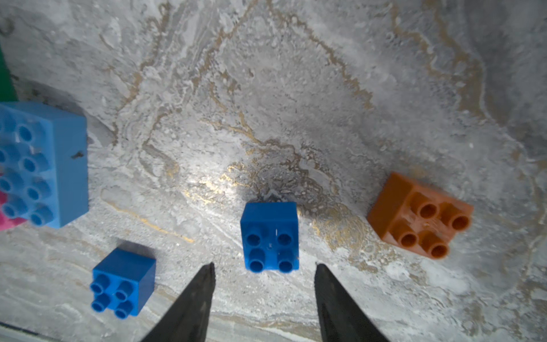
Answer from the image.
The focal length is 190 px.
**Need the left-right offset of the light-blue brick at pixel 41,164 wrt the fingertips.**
12.2 centimeters to the left.

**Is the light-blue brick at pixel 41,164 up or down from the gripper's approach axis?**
Up.

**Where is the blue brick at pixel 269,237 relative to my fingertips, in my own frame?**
0.1 centimeters to the right, 1.2 centimeters up and 1.2 centimeters forward.

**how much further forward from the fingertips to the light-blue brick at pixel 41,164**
3.0 centimeters.

